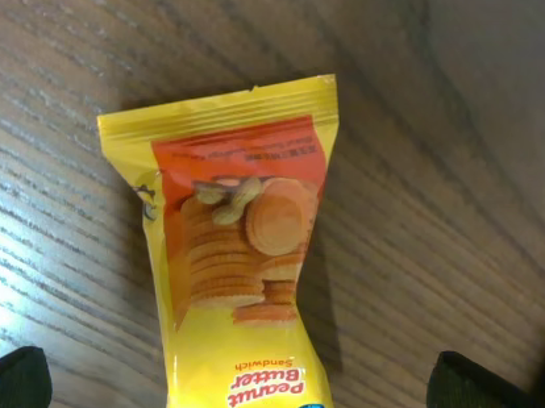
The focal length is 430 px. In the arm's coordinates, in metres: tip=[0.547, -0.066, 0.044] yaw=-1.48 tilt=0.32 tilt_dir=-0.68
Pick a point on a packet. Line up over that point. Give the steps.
Packet: pixel (220, 158)
Spot straight below the gripper: (215, 328)
Error right in the picture ~ 0.003 m
Error up in the picture ~ 0.045 m
Picture right, in the arm's axes = (cos(yaw), sin(yaw)) = (cos(-1.48), sin(-1.48)) = (0.091, -0.996)
Picture up, in the arm's axes = (-sin(yaw), cos(yaw)) = (0.996, 0.091)
Move = error right * picture right + error up * picture up = 0.003 * (0.091, -0.996) + 0.045 * (0.996, 0.091) = (0.045, 0.001) m
Goal = tip + move = (0.547, -0.066) + (0.045, 0.001) = (0.592, -0.065) m
Distance to move = sqrt(0.045**2 + 0.001**2) = 0.045 m
Lined up before the move (within 0.02 m)? 0.045 >= 0.02, so no
